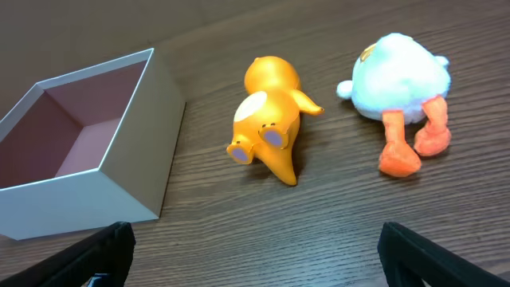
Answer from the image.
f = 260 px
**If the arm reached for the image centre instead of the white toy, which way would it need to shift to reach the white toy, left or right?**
Right.

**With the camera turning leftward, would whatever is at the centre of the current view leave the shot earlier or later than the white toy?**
Later.

